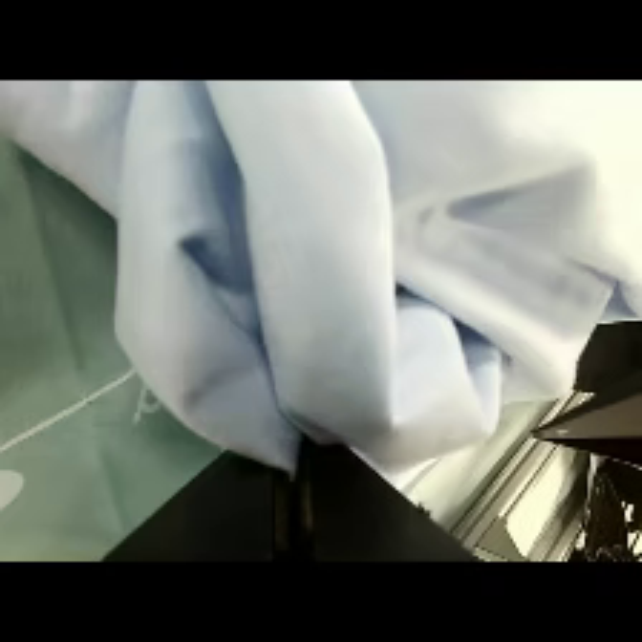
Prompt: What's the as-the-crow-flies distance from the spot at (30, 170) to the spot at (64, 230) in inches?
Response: 0.6 inches

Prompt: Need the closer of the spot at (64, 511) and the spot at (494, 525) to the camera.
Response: The spot at (64, 511)

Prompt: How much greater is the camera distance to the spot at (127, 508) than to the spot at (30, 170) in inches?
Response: 1.7 inches

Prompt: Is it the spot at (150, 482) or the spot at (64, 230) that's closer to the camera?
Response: The spot at (64, 230)

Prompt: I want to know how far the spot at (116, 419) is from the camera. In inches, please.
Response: 7.2 inches

